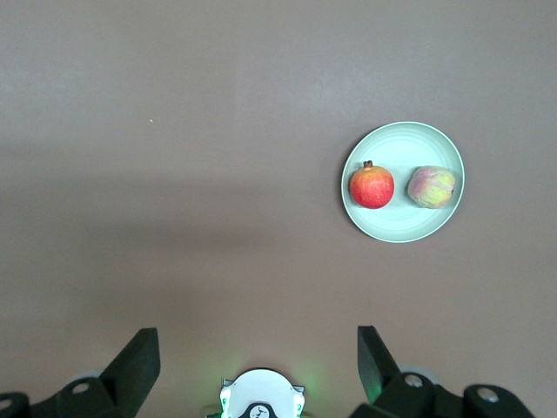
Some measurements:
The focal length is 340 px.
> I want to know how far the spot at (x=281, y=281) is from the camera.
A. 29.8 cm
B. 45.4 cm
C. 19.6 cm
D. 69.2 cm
D
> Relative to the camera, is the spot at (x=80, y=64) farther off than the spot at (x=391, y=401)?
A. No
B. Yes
B
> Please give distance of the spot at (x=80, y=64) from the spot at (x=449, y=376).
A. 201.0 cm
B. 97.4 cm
B
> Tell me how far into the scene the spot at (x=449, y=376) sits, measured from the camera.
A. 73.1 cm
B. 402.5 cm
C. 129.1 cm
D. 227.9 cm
A
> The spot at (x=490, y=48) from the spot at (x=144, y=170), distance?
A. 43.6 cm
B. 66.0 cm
B
